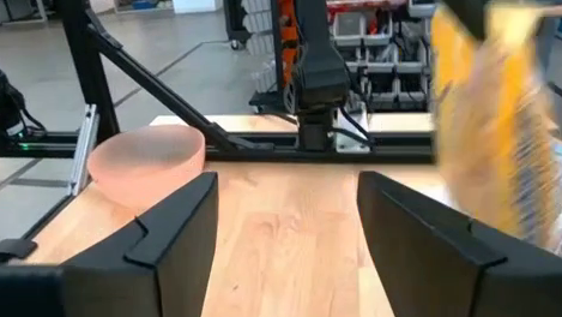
Left or right: where is the packet at (x=494, y=130) relative to the jaws?
right
Please estimate how far the packet at (x=494, y=130) lies ahead of the gripper tips along its pointing axis. In cm, please. Roughly is fine.
roughly 8 centimeters
